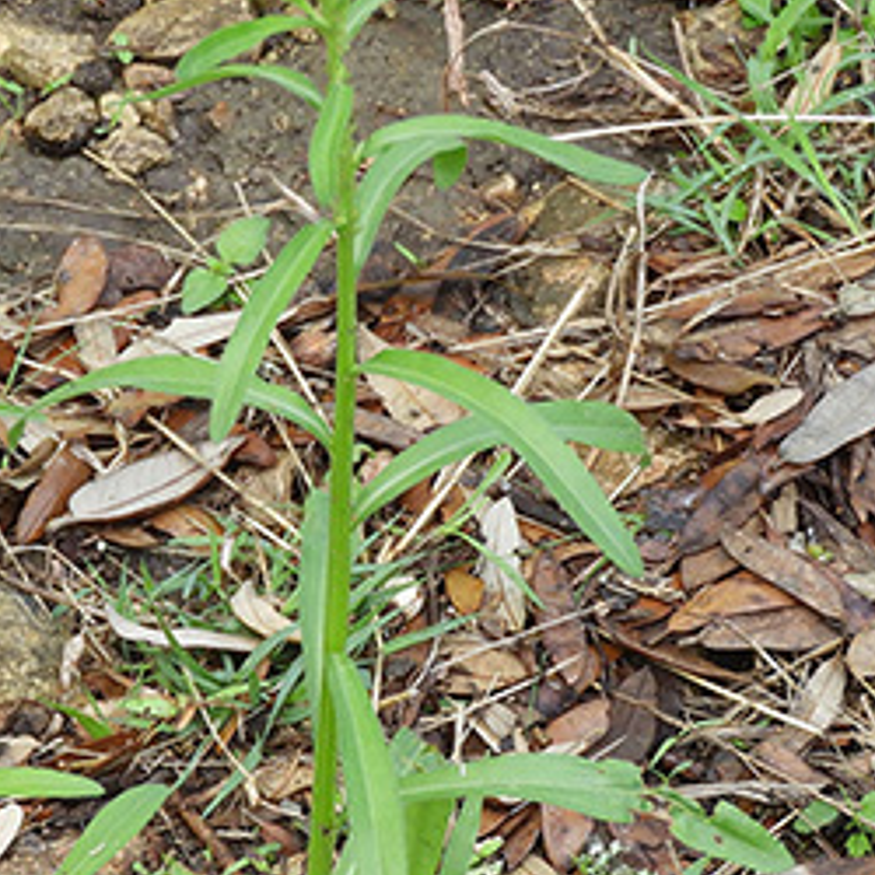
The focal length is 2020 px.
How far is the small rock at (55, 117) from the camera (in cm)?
361.9
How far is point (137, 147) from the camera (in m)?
3.60
